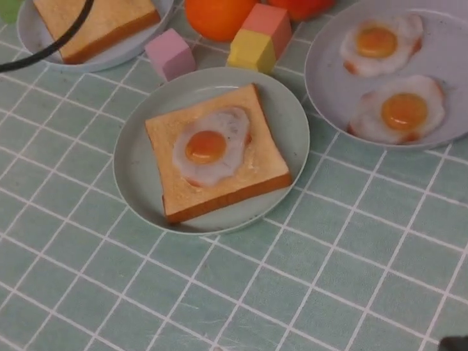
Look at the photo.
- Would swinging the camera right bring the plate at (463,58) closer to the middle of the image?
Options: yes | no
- yes
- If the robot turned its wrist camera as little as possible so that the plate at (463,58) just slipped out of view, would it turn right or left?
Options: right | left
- left
